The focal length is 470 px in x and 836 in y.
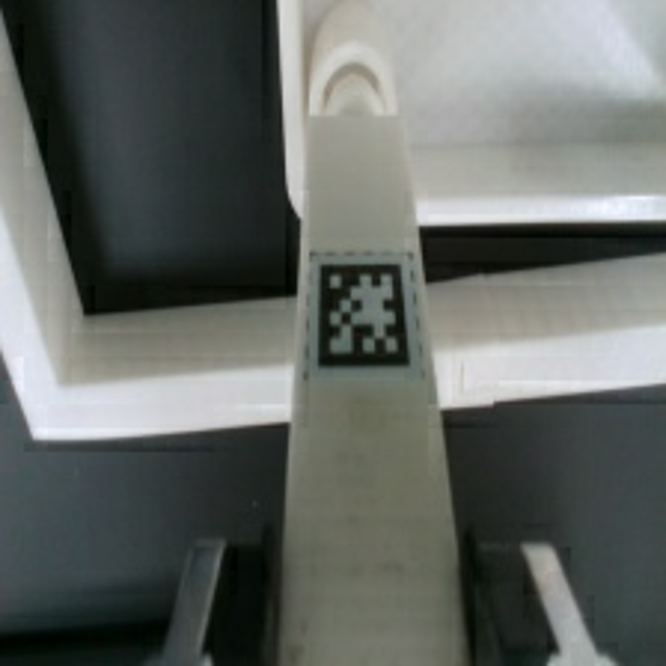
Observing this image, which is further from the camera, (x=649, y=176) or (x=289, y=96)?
(x=649, y=176)

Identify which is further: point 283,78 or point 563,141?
point 563,141

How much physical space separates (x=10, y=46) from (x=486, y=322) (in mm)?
216

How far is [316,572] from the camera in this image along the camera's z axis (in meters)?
0.074

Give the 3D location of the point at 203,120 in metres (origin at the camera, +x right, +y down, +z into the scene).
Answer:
(-0.059, -0.051, 0.205)

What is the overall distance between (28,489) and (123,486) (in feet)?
0.192

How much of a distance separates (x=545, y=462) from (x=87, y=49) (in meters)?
0.270

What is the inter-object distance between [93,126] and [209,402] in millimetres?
85

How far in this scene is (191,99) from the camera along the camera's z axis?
0.664ft

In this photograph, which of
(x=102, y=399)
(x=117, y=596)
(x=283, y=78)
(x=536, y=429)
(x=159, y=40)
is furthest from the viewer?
(x=117, y=596)

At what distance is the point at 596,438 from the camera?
0.916 ft

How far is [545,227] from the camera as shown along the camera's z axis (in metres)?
0.226

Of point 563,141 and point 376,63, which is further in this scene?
point 563,141

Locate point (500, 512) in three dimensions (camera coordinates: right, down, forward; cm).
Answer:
(10.5, 6.7, 30.3)

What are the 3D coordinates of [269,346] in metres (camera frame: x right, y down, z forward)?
(-0.033, 0.005, 0.224)

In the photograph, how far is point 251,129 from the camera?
20.7cm

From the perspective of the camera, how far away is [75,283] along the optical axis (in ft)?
0.770

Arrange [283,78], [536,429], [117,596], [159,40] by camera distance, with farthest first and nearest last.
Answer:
[117,596], [536,429], [159,40], [283,78]

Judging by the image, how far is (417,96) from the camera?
0.199m

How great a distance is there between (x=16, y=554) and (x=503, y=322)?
31.6 centimetres

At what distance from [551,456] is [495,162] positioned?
13.0cm

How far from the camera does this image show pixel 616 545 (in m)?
0.316

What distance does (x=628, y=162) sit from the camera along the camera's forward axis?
0.670 feet
